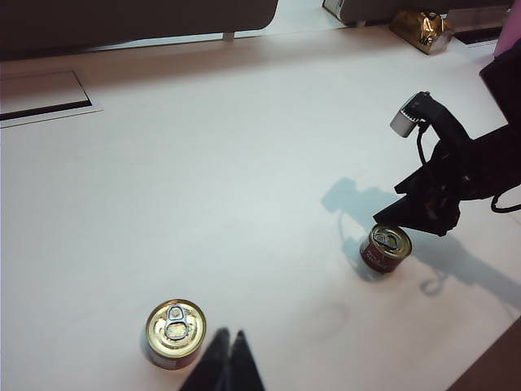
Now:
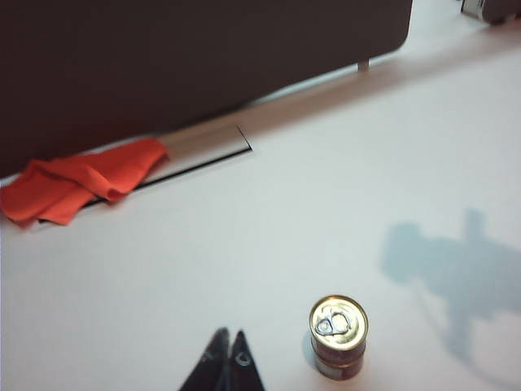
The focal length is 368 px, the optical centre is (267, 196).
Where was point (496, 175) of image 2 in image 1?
[338, 169]
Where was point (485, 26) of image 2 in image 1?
[341, 25]
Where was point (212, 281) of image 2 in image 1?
[22, 268]
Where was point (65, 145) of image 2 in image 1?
out of view
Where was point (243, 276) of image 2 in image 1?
[66, 263]
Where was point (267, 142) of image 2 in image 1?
[112, 99]
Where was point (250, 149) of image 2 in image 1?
[89, 103]
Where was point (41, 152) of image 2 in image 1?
out of view
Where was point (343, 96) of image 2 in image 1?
[205, 64]
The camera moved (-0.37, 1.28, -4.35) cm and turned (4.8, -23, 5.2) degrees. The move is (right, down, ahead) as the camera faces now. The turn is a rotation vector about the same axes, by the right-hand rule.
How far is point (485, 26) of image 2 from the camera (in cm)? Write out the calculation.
Same point in image 1: (341, 25)
Lens distortion: small
Corrected for the turn = (341, 25) rotated by (-4.8, 23, -5.2) degrees = (493, 22)
Parallax in x = 493 - 485 = 8 px, too small to triangulate
Depth by eye ~ 88.6 cm
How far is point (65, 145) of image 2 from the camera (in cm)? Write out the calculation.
Same point in image 1: out of view, so can't triangulate
Depth by eye ~ 65.9 cm
